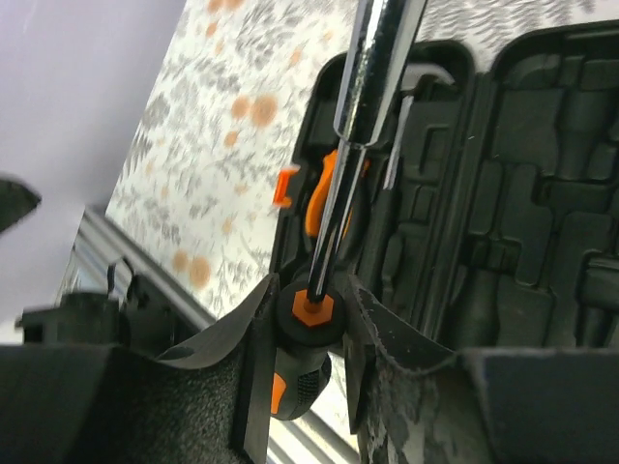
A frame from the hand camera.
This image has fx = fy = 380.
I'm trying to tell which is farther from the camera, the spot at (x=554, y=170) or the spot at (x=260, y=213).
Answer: The spot at (x=260, y=213)
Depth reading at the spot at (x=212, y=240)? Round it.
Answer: 44 cm
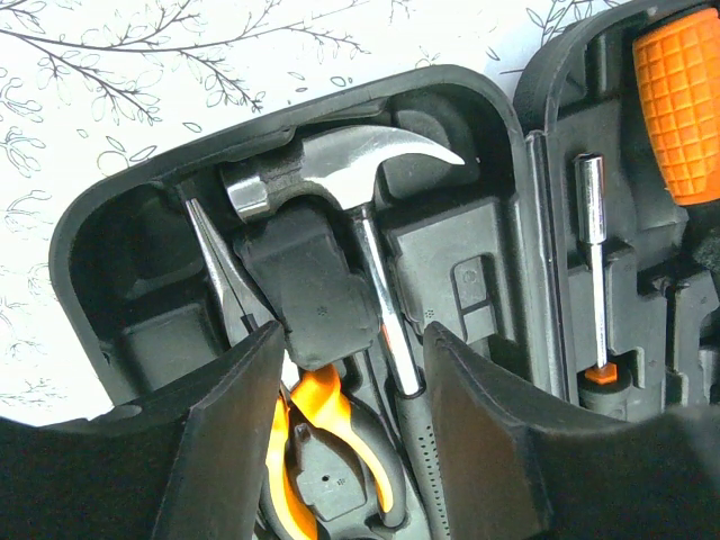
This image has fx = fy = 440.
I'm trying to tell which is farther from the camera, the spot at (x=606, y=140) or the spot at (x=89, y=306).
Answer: The spot at (x=606, y=140)
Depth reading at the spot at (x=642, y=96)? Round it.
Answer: 16 cm
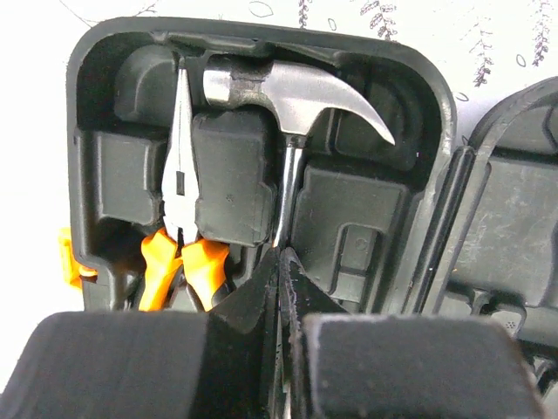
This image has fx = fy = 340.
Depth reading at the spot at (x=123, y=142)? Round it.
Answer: 14 cm
